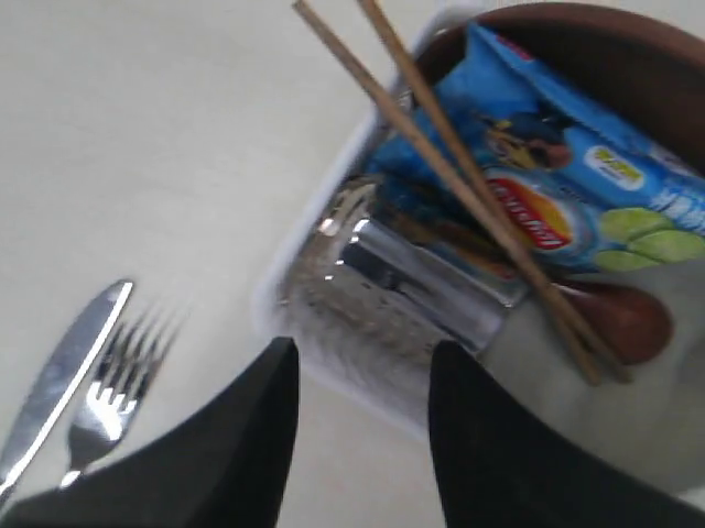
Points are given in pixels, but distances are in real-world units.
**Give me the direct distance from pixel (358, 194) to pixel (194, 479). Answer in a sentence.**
It's about 171 mm.

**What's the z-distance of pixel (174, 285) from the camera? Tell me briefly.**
265 mm or so.

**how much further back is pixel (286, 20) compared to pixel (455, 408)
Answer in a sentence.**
The gap is 187 mm.

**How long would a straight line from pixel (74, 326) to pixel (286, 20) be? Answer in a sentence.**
They're about 184 mm apart.

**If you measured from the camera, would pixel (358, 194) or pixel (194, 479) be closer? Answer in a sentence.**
It looks like pixel (194, 479) is nearer.

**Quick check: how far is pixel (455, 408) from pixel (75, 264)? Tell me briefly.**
roughly 221 mm

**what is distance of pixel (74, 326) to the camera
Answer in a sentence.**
That's 256 mm.

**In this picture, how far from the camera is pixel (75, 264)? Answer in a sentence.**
I'd say 259 mm.

